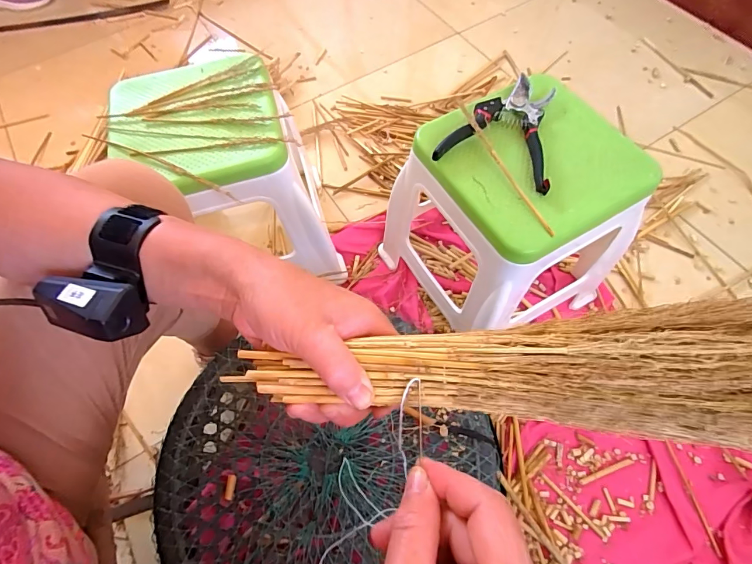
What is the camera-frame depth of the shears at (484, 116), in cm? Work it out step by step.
Edge pixels: (433, 150), (550, 187)
True size parallel to the image plane ≈ 15.9 cm
Size in the image = √((550 - 433)² + (187 - 150)²) = 123 px
Focal length ≈ 400 px
Distance from the camera = focal length × true size / size in the image = 400 × 15.9 / 123 = 51.7 cm
